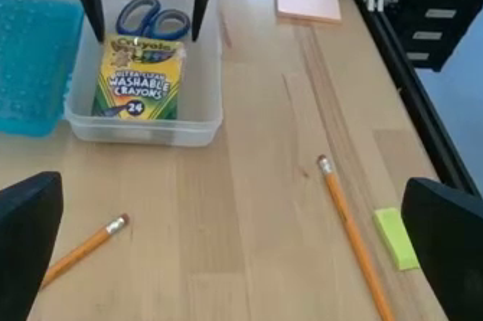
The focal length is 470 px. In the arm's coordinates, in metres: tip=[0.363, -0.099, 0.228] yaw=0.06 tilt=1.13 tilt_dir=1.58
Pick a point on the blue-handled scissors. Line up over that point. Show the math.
Blue-handled scissors: pixel (153, 17)
Where the gripper would land: below the image
Gap right in the image: about -0.031 m
Gap up in the image: about 0.376 m
Image right, in the arm's axes = (cos(yaw), sin(yaw)) = (cos(0.06), sin(0.06)) = (0.998, 0.060)
Image up, in the arm's axes = (-sin(yaw), cos(yaw)) = (-0.060, 0.998)
Move = gap right * image right + gap up * image up = -0.031 * (0.998, 0.060) + 0.376 * (-0.060, 0.998) = (-0.053, 0.373) m
Target = tip + move = (0.363, -0.099) + (-0.053, 0.373) = (0.310, 0.274) m
Length of the move = sqrt((-0.053)^2 + 0.373^2) = 0.377 m
Lined up already (within 0.02 m)? 0.377 >= 0.02, so no
